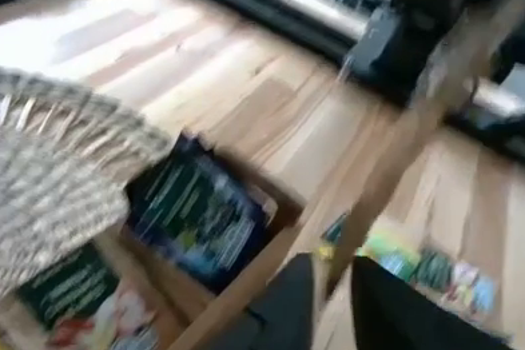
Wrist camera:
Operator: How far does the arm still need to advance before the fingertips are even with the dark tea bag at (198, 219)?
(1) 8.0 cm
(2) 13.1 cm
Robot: 2
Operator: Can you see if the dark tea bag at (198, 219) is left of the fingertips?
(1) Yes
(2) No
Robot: 1
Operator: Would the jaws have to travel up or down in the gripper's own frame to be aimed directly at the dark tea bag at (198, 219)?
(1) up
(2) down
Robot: 2
